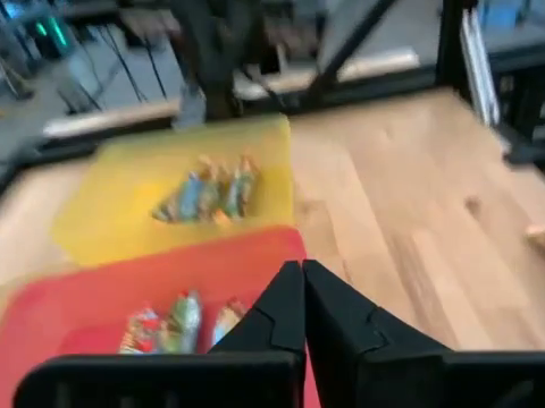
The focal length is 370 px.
If I'm looking through this camera, how far away is the red tray near (259, 256)? Round it. Don't use digits.
thirteen inches

Depth of the point at (425, 298) from the viewer? Round it. Don't use digits.
twelve inches

Who is nearer to the camera, the point at (533, 265) or the point at (211, 200)?
the point at (533, 265)

If I'm looking through this camera, how far away is the point at (83, 122)? Round it. Don't use digits.
twenty-seven inches

Out of the point at (463, 175) and the point at (477, 51), which is closer in?
the point at (463, 175)

Using depth, how far is the point at (463, 175) from the red tray near (259, 256)? Round it. Don't use digits.
ten inches

What distance separates the point at (459, 145) from the camera? Round it. Don't use digits.
eighteen inches

